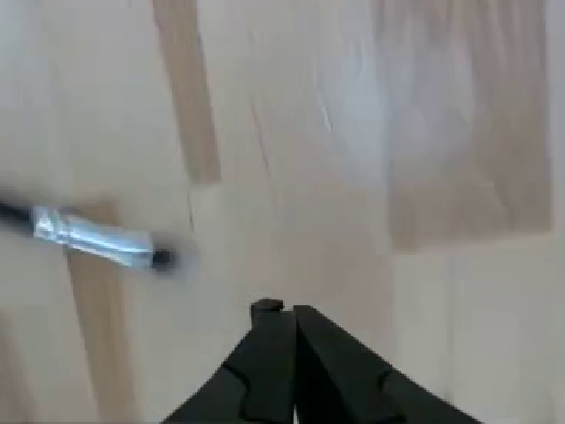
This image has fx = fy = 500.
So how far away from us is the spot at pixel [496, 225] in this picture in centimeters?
14.0 cm
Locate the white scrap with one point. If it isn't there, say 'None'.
None
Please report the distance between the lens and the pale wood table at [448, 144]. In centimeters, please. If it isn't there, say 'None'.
13.5 cm
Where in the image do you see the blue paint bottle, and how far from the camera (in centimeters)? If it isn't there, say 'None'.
None
